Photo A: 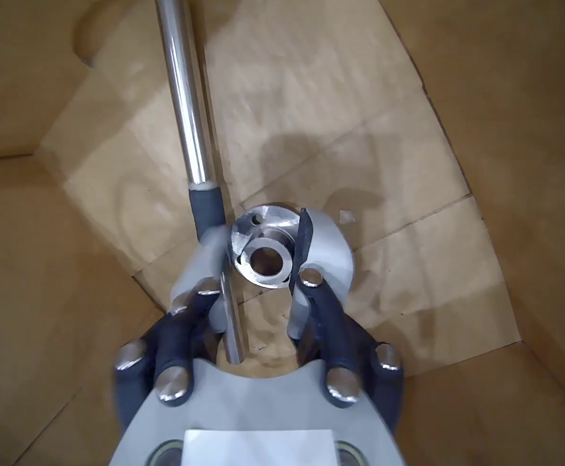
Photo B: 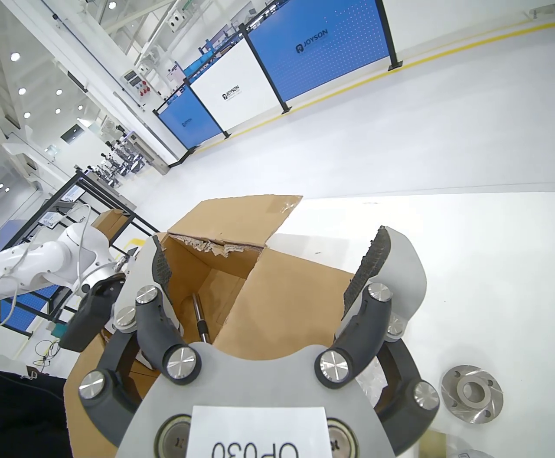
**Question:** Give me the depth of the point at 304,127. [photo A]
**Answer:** around 37.1 centimeters

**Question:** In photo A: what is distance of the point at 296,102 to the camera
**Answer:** around 35.8 centimeters

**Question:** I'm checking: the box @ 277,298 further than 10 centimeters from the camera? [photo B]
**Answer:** yes

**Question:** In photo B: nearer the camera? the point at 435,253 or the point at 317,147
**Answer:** the point at 435,253

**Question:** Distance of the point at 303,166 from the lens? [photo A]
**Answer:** around 39.6 centimeters

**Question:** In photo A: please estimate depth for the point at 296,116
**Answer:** around 36.7 centimeters

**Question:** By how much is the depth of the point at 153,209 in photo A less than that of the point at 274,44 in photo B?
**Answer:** 191.9 centimeters

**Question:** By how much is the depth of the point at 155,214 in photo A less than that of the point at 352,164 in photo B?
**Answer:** 102.1 centimeters

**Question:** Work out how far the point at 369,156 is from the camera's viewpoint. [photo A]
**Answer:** around 37.9 centimeters

